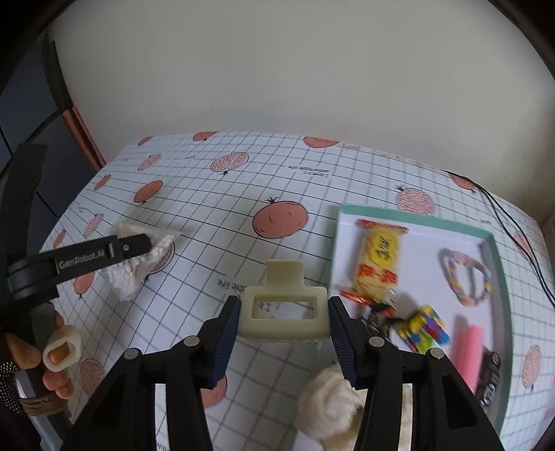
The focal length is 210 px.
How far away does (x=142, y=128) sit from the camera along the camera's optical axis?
600mm

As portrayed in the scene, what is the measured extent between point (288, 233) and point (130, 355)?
21.6cm

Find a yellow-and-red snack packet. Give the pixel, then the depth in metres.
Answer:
(380,260), 0.191 metres

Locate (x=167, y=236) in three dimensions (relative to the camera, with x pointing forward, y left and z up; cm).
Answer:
(19.8, 11.7, 0.9)

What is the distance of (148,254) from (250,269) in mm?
112

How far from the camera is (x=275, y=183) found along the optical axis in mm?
313

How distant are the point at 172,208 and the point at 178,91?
1.347 feet

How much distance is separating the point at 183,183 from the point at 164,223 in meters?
0.095

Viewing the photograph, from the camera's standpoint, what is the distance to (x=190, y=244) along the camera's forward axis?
0.267 metres

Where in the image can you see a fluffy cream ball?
[329,399]

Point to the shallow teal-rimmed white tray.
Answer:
(499, 295)

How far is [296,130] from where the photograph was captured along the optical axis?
15.93 inches

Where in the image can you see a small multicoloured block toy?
[425, 329]

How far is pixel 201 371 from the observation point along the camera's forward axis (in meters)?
0.065

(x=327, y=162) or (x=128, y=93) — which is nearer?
(x=327, y=162)

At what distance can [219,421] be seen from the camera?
14.4cm

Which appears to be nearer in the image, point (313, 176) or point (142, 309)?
point (142, 309)

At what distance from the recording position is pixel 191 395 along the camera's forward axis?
0.049 m

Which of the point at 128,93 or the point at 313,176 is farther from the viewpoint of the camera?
the point at 128,93

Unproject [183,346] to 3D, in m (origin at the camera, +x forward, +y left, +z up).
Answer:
(0.072, 0.039, -0.041)

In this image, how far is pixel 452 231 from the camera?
0.690 ft
